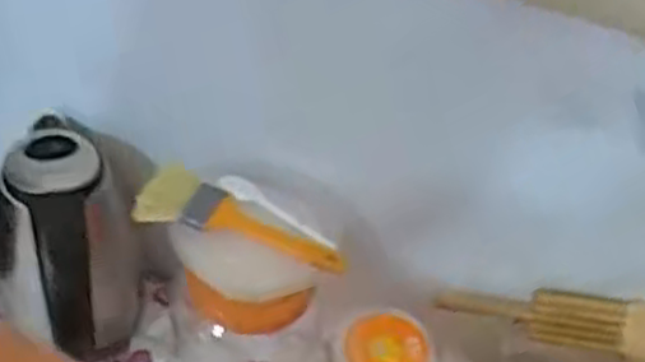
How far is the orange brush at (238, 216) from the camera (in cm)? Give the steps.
Edges: (135, 198), (340, 252)
Actual size across the view ≈ 18.2 cm
Size in the image = √((340 − 135)² + (252 − 198)²) = 212 px
Focal length ≈ 920 px
Distance = focal length × actual size ÷ size in the image = 920 × 18.2 ÷ 212 = 79.0 cm
